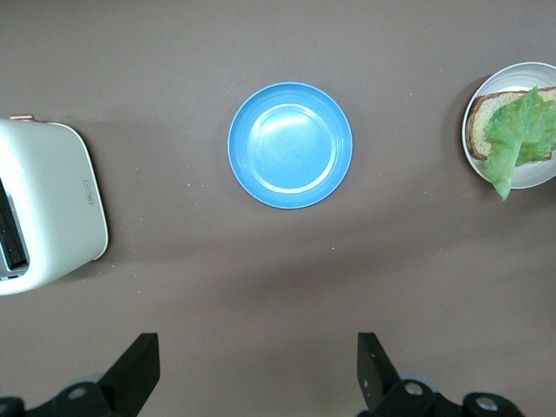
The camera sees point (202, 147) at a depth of 55.9 cm.
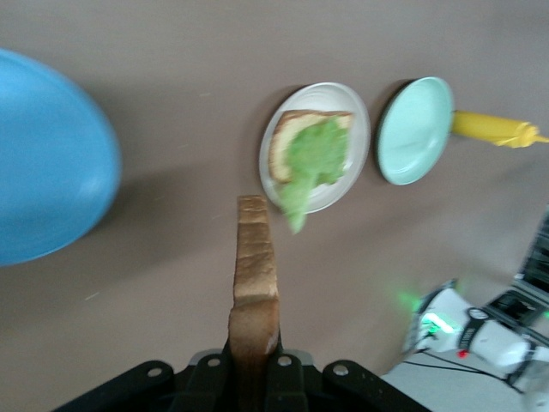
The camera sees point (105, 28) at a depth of 32.2 cm.
